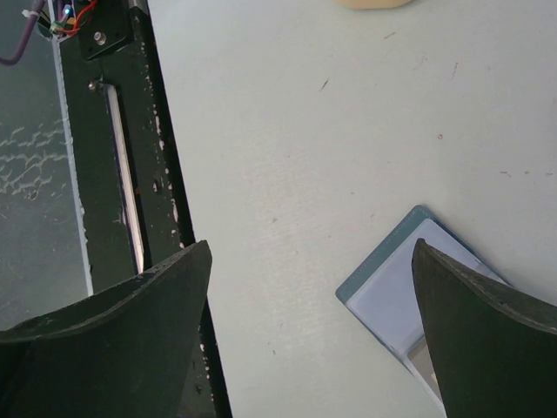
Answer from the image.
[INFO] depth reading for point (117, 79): 44.8 centimetres
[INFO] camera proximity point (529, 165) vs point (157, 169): point (529, 165)
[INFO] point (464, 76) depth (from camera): 29.8 centimetres
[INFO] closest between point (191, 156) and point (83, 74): point (191, 156)
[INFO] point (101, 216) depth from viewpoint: 42.7 centimetres
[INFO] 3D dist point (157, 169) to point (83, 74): 16.7 centimetres
